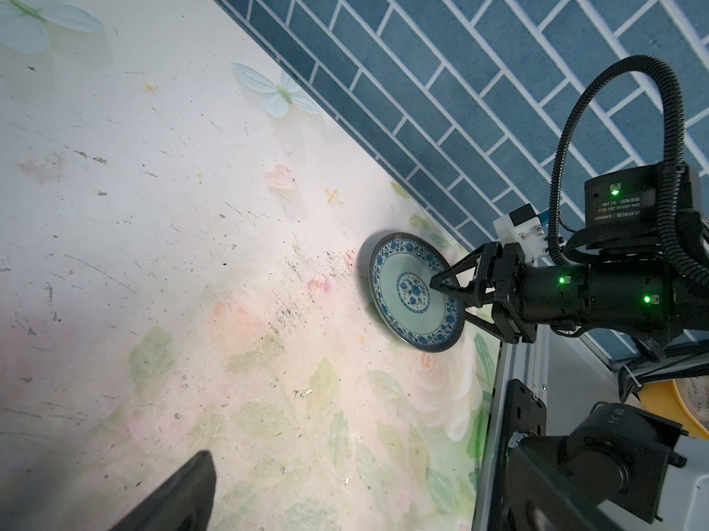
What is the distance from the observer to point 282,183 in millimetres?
356

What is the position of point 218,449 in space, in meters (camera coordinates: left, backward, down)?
(0.101, -0.215, 0.129)

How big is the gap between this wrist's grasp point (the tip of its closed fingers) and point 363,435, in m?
0.206

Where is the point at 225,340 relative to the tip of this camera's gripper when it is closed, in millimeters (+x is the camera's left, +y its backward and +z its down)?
(110, -161, 2)

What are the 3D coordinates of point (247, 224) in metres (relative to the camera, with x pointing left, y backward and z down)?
(0.109, -0.310, -0.037)

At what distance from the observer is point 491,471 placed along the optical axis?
32.1 cm

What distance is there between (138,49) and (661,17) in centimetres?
53.2

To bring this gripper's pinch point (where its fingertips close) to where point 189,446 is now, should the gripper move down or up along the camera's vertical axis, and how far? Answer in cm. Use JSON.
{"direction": "down", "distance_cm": 6.4}

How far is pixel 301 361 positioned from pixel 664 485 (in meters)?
0.304

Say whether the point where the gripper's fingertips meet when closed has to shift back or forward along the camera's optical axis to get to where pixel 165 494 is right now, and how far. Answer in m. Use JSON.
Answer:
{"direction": "back", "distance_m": 0.019}

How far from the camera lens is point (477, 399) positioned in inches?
14.40

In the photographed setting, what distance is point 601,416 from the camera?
0.872 ft

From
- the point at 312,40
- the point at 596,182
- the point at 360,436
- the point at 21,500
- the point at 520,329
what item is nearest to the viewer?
the point at 21,500

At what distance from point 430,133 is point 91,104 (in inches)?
16.05

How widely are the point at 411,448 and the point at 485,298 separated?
162mm

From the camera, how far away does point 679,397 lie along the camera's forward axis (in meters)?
0.506

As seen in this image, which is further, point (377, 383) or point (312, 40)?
point (312, 40)

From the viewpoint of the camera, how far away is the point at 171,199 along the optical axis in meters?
0.282

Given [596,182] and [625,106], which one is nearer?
[596,182]

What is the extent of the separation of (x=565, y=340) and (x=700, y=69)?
378mm

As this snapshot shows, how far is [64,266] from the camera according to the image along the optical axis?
221 mm

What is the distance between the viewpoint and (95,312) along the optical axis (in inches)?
8.57

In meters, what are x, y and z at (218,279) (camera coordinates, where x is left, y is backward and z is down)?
(0.122, -0.271, 0.013)

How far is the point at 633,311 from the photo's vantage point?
0.741ft

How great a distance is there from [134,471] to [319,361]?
151mm

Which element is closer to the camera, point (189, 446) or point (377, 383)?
point (189, 446)

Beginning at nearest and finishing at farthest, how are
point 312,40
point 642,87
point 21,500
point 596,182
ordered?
1. point 21,500
2. point 596,182
3. point 642,87
4. point 312,40
